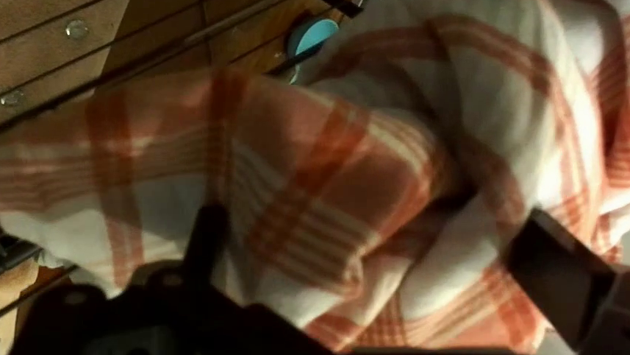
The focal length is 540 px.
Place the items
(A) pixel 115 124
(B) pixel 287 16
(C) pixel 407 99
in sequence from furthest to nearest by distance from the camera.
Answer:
1. (B) pixel 287 16
2. (C) pixel 407 99
3. (A) pixel 115 124

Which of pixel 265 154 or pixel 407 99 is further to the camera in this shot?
pixel 407 99

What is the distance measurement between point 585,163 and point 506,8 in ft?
0.162

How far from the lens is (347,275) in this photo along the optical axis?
0.444ft

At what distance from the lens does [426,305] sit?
0.152 m

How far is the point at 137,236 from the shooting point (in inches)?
5.82

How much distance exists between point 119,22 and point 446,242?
416 millimetres

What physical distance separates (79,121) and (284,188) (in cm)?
5.6

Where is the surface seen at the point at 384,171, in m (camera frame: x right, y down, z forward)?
(0.017, -0.001, 0.135)

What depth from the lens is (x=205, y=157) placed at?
0.465 ft

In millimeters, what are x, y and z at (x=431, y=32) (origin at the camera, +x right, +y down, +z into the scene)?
(33, -41, 157)

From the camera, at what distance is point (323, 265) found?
0.444ft

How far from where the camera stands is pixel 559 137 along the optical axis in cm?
15.0

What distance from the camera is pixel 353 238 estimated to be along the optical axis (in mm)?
135

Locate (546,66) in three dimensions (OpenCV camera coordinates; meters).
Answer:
(0.060, -0.029, 0.147)

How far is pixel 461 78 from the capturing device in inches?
5.87

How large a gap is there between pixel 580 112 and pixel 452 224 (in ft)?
0.153

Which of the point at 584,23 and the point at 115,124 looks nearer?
the point at 115,124

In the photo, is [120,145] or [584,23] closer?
[120,145]

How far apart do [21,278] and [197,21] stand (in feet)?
1.098

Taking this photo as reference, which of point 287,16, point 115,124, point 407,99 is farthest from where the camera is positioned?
point 287,16

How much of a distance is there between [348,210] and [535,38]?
6.8cm

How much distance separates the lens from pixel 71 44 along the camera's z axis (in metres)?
0.454
